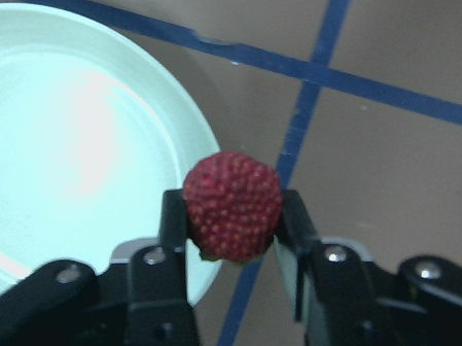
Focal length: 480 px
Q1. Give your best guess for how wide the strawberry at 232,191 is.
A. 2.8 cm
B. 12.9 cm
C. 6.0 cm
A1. A

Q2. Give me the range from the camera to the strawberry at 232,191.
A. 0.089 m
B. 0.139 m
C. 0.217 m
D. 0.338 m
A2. B

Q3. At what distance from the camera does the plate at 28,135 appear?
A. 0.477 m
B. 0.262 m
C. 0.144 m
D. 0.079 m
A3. B

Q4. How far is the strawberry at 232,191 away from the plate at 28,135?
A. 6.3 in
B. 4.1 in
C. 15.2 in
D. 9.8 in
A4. A

